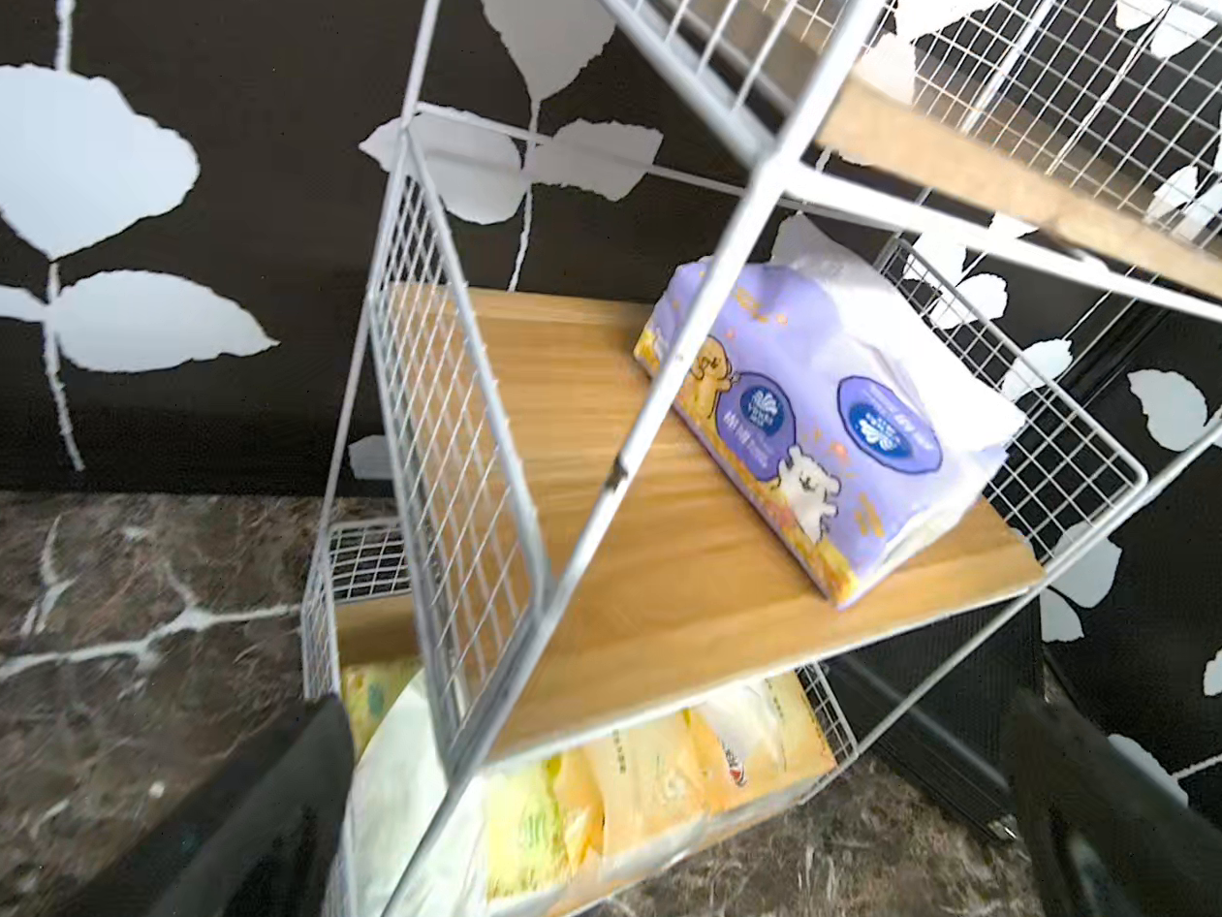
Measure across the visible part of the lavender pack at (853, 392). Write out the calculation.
True size ~ 9.7 cm
Edges: (749, 501), (923, 321)
Size in pixels = sqrt((923 - 749)**2 + (501 - 321)**2) = 250 px
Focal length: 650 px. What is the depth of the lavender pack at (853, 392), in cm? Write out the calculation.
Distance from the camera = focal length * true size / size in pixels = 650 * 9.7 / 250 = 25.2 cm
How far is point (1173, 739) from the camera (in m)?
0.672
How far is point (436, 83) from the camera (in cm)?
35.2
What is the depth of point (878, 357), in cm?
25.4
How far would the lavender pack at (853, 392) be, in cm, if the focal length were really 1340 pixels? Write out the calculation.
Distance from the camera = focal length * true size / size in pixels = 1340 * 9.7 / 250 = 52.0 cm
